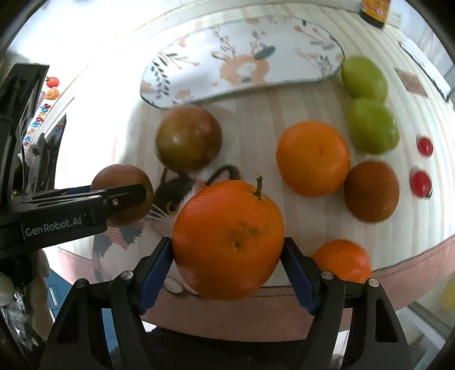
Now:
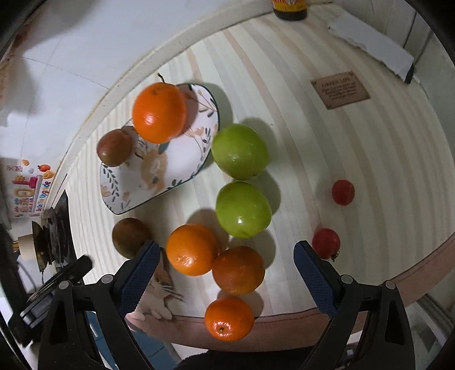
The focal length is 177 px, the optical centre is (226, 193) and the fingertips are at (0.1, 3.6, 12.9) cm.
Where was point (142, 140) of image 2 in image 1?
[227, 46]
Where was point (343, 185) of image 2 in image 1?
[426, 142]
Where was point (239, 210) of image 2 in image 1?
[381, 121]
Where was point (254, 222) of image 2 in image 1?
[392, 137]
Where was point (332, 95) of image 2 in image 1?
[408, 83]
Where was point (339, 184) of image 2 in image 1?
[424, 140]
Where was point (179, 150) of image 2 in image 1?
[288, 61]
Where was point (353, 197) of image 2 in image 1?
[432, 152]
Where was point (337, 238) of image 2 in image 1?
[429, 180]
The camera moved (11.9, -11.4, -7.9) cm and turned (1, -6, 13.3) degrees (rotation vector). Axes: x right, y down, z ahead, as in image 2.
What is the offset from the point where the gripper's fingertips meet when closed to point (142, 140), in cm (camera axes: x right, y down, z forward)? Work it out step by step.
Same point in image 1: (227, 46)
Lens distortion: too large to triangulate
Depth ≈ 27.4 cm
Right of the camera ≈ -14.6 cm
Down from the camera ≈ -9.2 cm
From the fingertips = (right, down, depth) − fingertips = (-14.6, -9.2, 27.4) − (0.1, 3.6, 12.9) = (-14.7, -12.8, 14.5) cm
Would the fingertips close on that exact spot? no
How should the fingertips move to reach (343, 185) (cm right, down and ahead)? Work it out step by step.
Same point in image 1: (426, 142)
Lens distortion: too large to triangulate
Depth ≈ 15.0 cm
Right of the camera ≈ 11.9 cm
Down from the camera ≈ -0.8 cm
From the fingertips = (right, down, depth) − fingertips = (11.9, -0.8, 15.0) − (0.1, 3.6, 12.9) = (11.8, -4.4, 2.1) cm
Would the fingertips close on that exact spot? no
